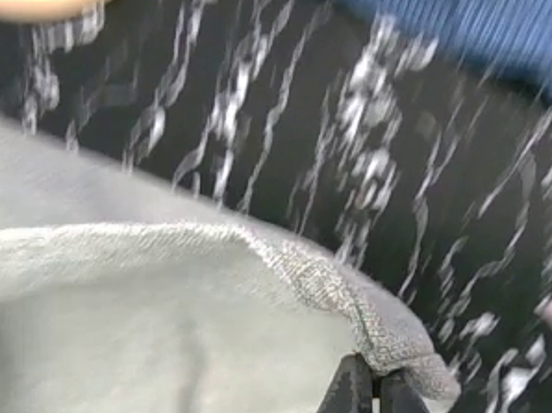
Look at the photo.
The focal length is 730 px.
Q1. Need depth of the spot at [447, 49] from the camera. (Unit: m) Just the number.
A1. 0.600

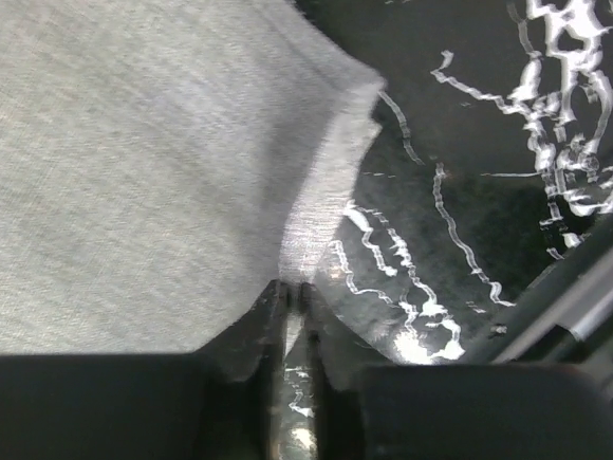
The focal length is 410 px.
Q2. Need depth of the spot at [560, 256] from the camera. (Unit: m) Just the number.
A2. 0.214

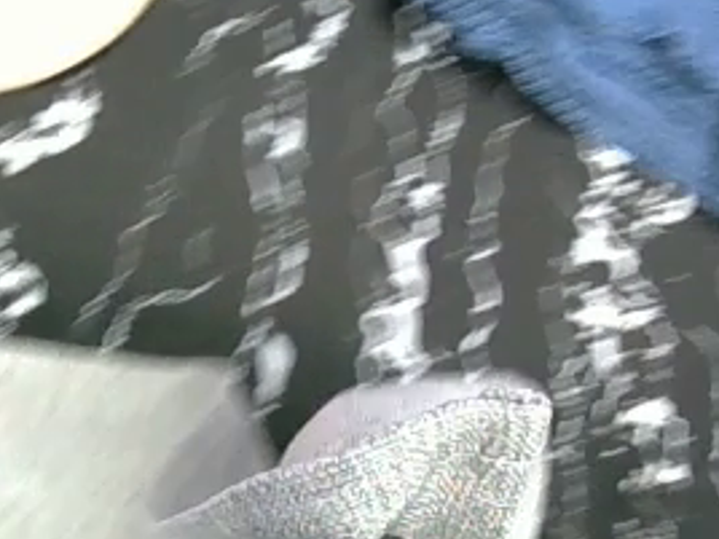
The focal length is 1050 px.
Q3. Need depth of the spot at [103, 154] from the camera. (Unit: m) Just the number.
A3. 0.426

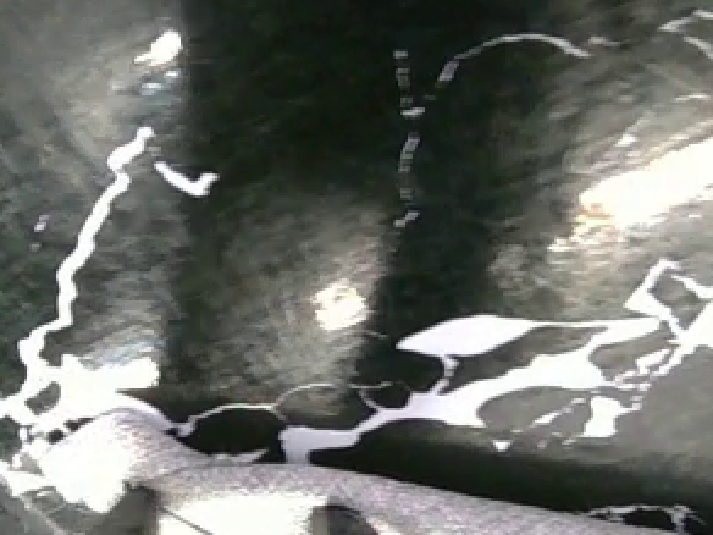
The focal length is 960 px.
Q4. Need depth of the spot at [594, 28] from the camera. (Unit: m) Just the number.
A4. 0.097

